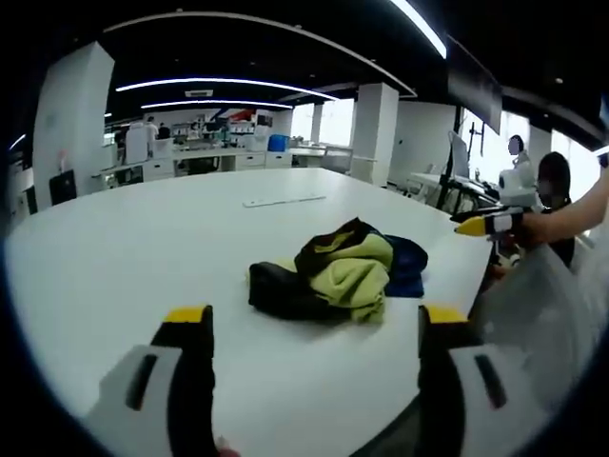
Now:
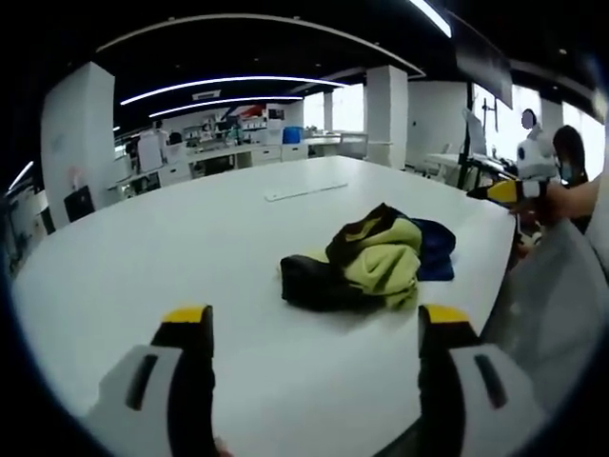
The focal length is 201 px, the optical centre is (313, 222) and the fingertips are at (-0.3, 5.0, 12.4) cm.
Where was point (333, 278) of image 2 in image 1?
[300, 287]
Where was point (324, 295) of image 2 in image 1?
[290, 304]
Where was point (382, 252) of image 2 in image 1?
[350, 266]
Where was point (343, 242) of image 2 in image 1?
[312, 253]
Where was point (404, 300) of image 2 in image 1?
[370, 314]
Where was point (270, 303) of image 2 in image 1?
[238, 308]
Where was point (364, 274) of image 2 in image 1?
[331, 286]
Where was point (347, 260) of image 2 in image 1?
[314, 271]
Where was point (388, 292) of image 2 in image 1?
[354, 305]
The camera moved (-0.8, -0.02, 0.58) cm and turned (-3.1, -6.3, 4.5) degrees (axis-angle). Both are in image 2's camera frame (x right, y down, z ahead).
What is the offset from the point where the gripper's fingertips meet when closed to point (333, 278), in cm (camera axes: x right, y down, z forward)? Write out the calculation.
In image 1: (300, 287)
Lens distortion: small
Corrected for the turn = (300, 287) rotated by (3.1, 6.3, -4.5) degrees = (327, 275)
Shift in x = 327 - 333 = -6 px, too small to triangulate
Depth by eye ≈ 23.4 cm
Right of the camera ≈ 2.5 cm
Down from the camera ≈ 6.7 cm
From the fingertips = (right, down, depth) - fingertips = (2.5, 6.7, 23.4) - (-0.3, 5.0, 12.4) = (2.8, 1.7, 11.0) cm
Between the fingers? no
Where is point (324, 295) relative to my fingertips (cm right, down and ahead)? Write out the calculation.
In image 1: (290, 304)
Lens distortion: small
Corrected for the turn = (290, 304) rotated by (3.1, 6.3, -4.5) degrees = (318, 292)
Shift in x = 318 - 324 = -6 px, too small to triangulate
Depth by eye ≈ 22.8 cm
Right of the camera ≈ 1.3 cm
Down from the camera ≈ 8.7 cm
From the fingertips = (right, down, depth) - fingertips = (1.3, 8.7, 22.8) - (-0.3, 5.0, 12.4) = (1.6, 3.7, 10.4) cm
Between the fingers? no
